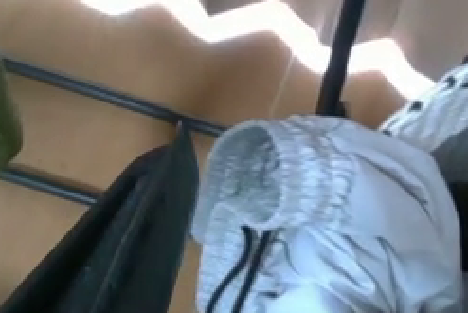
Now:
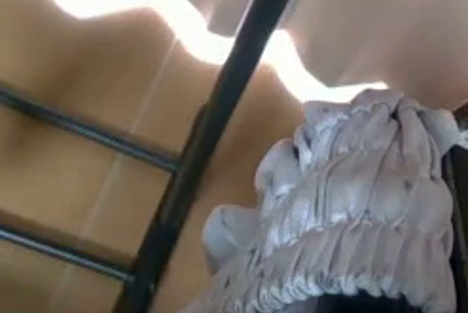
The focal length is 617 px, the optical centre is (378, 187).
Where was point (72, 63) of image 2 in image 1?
[209, 79]
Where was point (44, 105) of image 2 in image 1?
[193, 115]
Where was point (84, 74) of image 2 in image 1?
[219, 88]
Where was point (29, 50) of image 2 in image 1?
[172, 72]
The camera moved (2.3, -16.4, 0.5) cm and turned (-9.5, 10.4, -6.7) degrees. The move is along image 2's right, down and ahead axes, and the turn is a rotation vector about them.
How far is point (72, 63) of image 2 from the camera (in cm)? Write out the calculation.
In image 1: (209, 79)
Lens distortion: small
Without the rotation = (209, 79) rotated by (9.5, -10.4, 6.7) degrees = (91, -71)
Parallax in y = -71 - 63 = -134 px
Pixels from centre = -71 - 187 = -258 px
Depth = (focal length * move down - pixels from centre * move ahead) / parallax = (617 * (-16.4) - (-258) * 0.5) / (-134) = (-10118.8 - (-129)) / (-134) = -9989.8 / (-134) = 74.6 cm
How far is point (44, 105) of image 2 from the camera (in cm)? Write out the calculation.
In image 1: (193, 115)
Lens distortion: too large to triangulate
Depth by eye ≈ 72.5 cm
